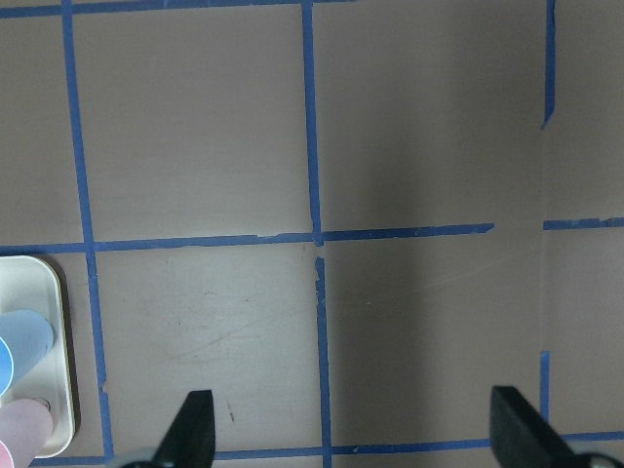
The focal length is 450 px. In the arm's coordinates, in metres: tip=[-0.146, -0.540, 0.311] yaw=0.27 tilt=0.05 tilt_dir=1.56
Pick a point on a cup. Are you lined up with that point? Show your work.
Cup: pixel (26, 335)
Where the gripper would land: (324, 270)
Gap right in the picture ≈ -0.288 m
Gap up in the picture ≈ -0.050 m
Picture right, in the arm's axes = (cos(yaw), sin(yaw)) = (cos(0.27), sin(0.27)) = (0.964, 0.267)
Picture up, in the arm's axes = (-sin(yaw), cos(yaw)) = (-0.267, 0.964)
Move = gap right × picture right + gap up × picture up = -0.288 × (0.964, 0.267) + (-0.050) × (-0.267, 0.964) = (-0.264, -0.125) m
Goal = tip + move = (-0.146, -0.540) + (-0.264, -0.125) = (-0.410, -0.665) m
Distance to move = √((-0.264)² + (-0.125)²) = 0.292 m
Lined up (within 0.02 m)? 0.292 ≥ 0.02, so no
